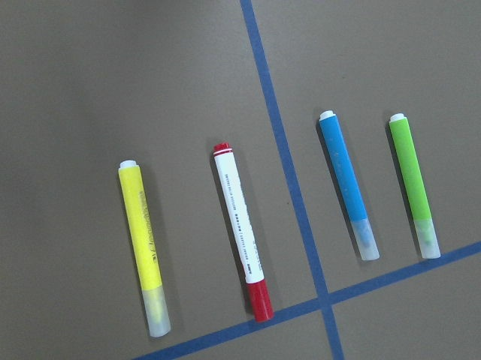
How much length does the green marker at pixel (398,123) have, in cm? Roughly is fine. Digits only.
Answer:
13
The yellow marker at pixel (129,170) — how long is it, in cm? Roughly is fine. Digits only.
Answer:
13
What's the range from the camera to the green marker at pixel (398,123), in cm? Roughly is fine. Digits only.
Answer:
29
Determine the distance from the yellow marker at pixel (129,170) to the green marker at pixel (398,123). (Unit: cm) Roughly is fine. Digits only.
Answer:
22
